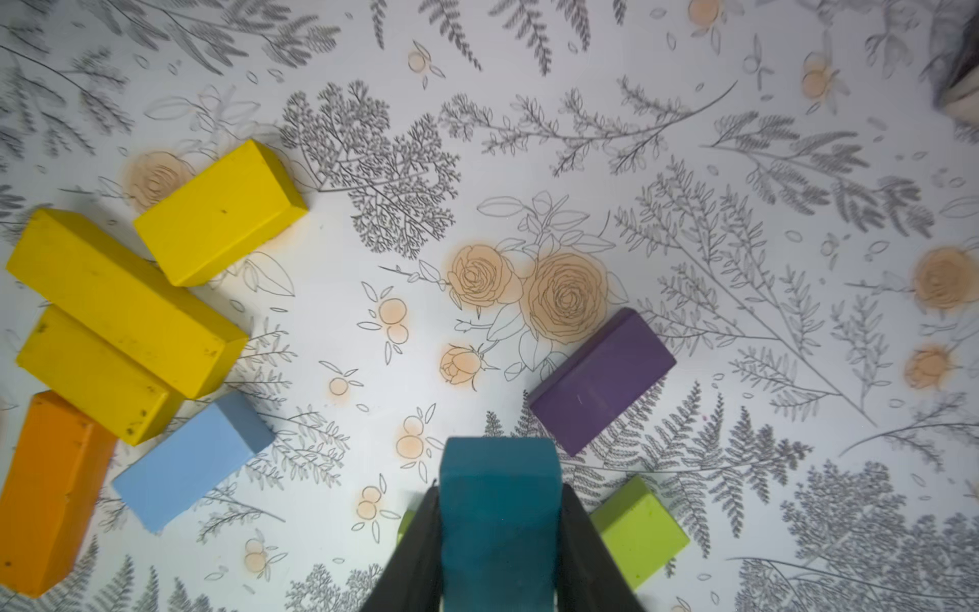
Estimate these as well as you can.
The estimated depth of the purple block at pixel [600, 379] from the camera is 15 cm.
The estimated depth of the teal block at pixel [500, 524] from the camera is 8 cm.
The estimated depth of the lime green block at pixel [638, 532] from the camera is 15 cm.
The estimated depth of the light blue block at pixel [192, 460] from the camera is 15 cm.
